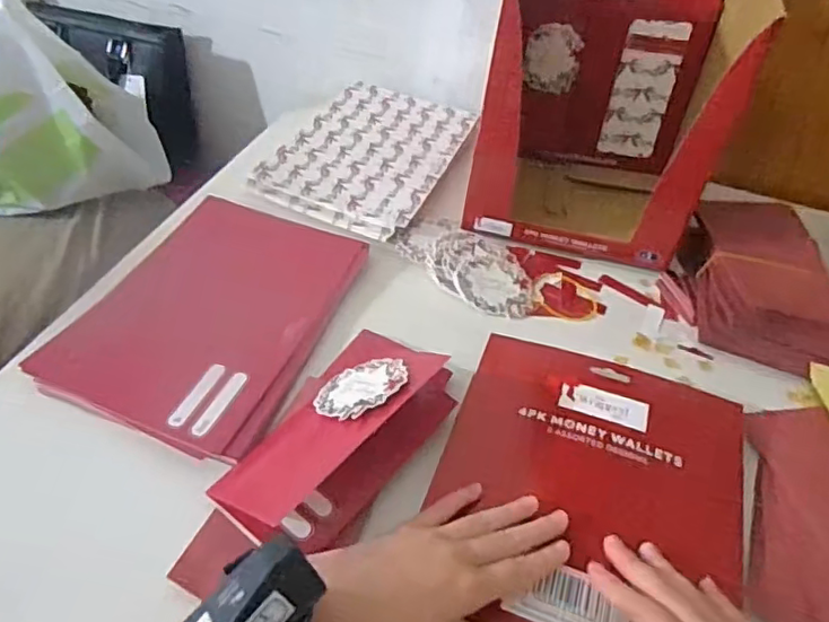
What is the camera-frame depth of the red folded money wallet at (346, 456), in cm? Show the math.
Opposite edges: (430, 352), (249, 540)
Physical size across the line of sight ≈ 18.1 cm
Size in pixels = √((430 - 249)² + (540 - 352)²) = 261 px
Focal length ≈ 650 px
Depth = focal length · physical size / size in pixels = 650 · 18.1 / 261 = 45.1 cm
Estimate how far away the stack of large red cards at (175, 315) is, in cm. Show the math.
Opposite edges: (256, 209), (126, 425)
Physical size across the line of sight ≈ 21.5 cm
Size in pixels = √((256 - 126)² + (425 - 209)²) = 252 px
Depth = focal length · physical size / size in pixels = 650 · 21.5 / 252 = 55.5 cm
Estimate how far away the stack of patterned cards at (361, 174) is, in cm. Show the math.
Opposite edges: (262, 159), (415, 221)
Physical size across the line of sight ≈ 18.9 cm
Size in pixels = √((415 - 262)² + (221 - 159)²) = 165 px
Depth = focal length · physical size / size in pixels = 650 · 18.9 / 165 = 74.5 cm
